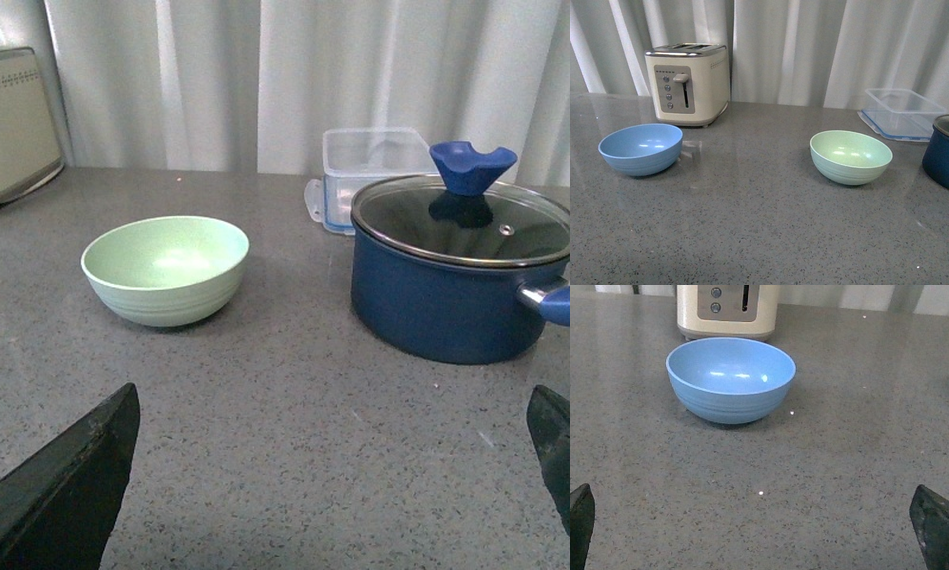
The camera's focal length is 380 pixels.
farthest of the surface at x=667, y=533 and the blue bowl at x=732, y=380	The blue bowl at x=732, y=380
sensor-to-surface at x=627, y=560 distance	245 millimeters
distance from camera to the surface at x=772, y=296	539 millimeters
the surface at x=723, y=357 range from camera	467 millimeters
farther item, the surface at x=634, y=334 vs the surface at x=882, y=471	The surface at x=634, y=334
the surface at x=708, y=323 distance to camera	544 millimeters
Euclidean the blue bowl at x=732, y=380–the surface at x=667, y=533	242 millimeters
